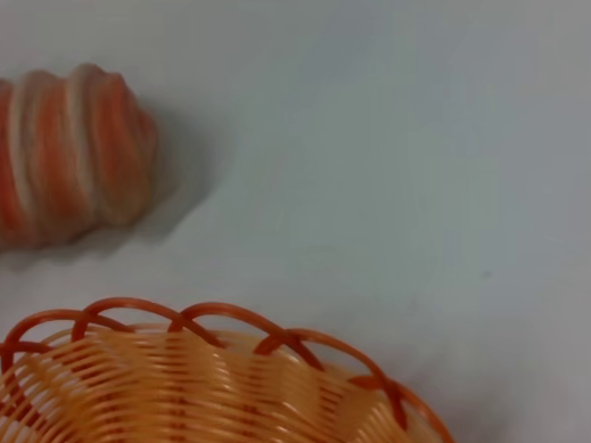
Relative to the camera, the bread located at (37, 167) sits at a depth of 10 inches.
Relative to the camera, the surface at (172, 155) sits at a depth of 11 inches.
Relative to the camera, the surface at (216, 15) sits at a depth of 12 inches.
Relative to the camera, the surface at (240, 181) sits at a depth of 11 inches.
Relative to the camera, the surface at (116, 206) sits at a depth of 10 inches.
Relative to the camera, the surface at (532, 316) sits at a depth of 9 inches.
